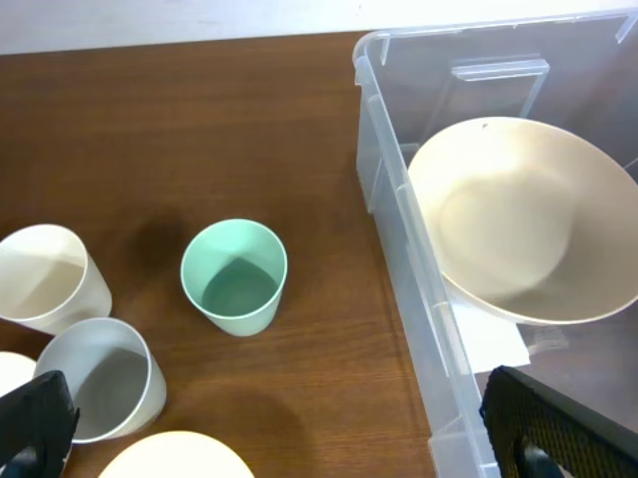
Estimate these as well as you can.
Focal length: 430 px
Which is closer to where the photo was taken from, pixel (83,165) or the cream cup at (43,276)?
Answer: the cream cup at (43,276)
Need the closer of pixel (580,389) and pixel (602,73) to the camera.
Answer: pixel (580,389)
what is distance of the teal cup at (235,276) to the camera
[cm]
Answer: roughly 37.9 centimetres
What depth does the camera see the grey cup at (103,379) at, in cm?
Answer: roughly 33.0 centimetres
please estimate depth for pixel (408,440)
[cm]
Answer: roughly 33.8 centimetres
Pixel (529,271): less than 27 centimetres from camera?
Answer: nope
